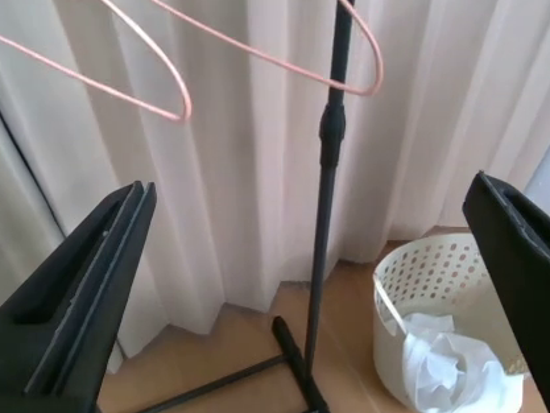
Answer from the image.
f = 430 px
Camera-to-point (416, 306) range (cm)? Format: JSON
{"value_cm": 128.1}
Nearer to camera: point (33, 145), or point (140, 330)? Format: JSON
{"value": "point (33, 145)"}
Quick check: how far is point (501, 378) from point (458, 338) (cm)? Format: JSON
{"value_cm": 12.5}
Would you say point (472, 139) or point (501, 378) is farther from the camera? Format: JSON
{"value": "point (472, 139)"}
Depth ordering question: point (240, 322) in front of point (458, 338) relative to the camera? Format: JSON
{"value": false}
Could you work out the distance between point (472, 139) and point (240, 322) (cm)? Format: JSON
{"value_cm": 85.6}
